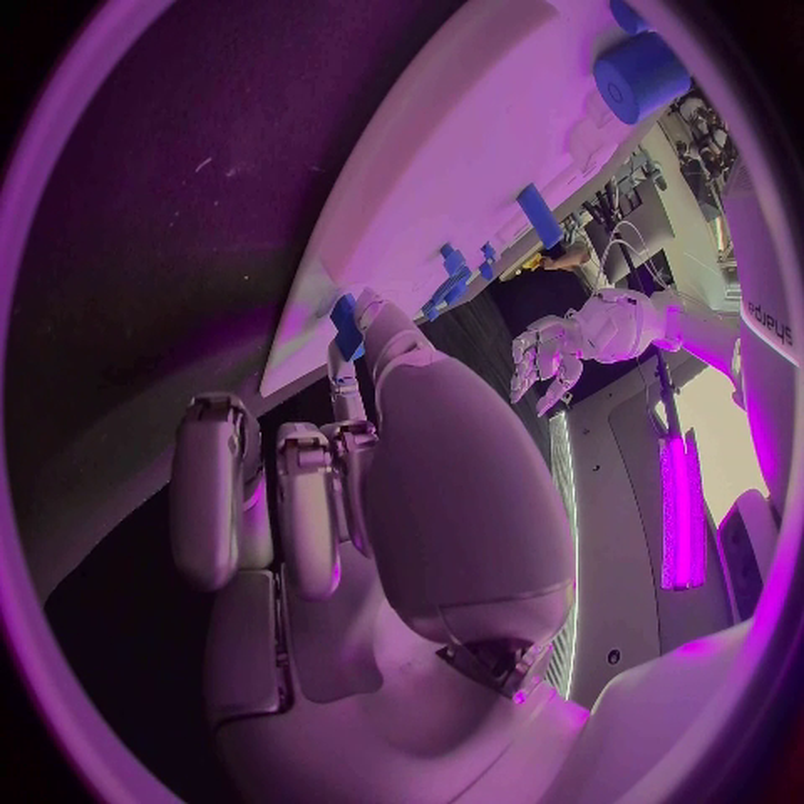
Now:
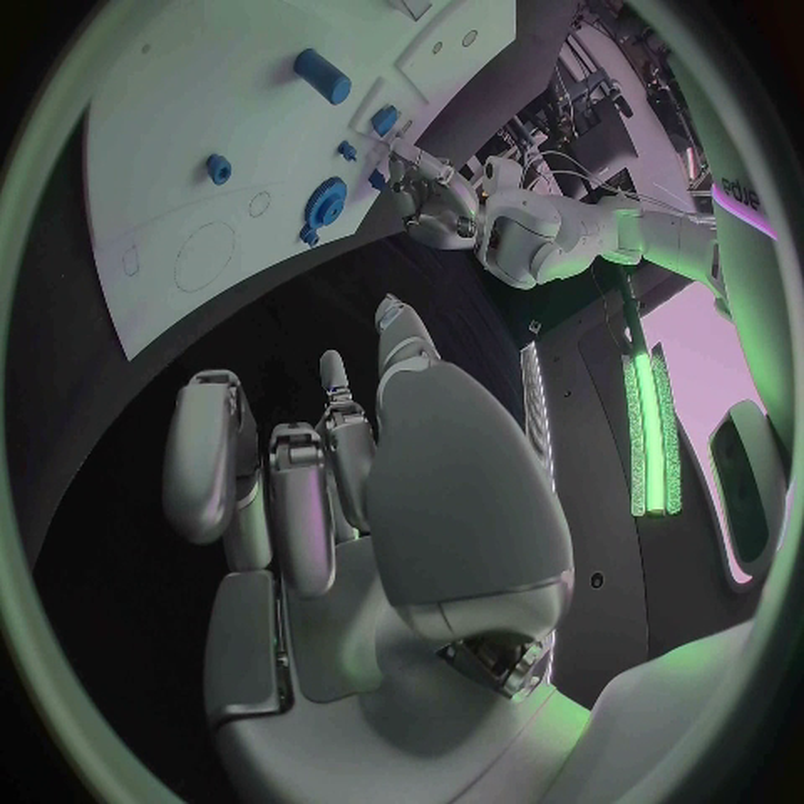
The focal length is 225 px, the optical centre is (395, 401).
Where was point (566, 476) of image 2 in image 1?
[589, 550]
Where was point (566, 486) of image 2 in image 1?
[588, 559]
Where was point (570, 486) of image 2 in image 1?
[592, 560]
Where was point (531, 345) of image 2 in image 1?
[561, 415]
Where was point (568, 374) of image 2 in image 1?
[597, 447]
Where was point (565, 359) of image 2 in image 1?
[595, 432]
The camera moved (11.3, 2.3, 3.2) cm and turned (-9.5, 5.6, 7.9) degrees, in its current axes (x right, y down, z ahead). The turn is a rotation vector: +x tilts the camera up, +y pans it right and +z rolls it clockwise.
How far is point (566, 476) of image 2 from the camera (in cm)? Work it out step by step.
In image 1: (589, 550)
Lens distortion: too large to triangulate
Estimated depth ≈ 127.2 cm
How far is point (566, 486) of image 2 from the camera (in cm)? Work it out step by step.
In image 1: (588, 559)
Lens distortion: too large to triangulate
Estimated depth ≈ 123.3 cm
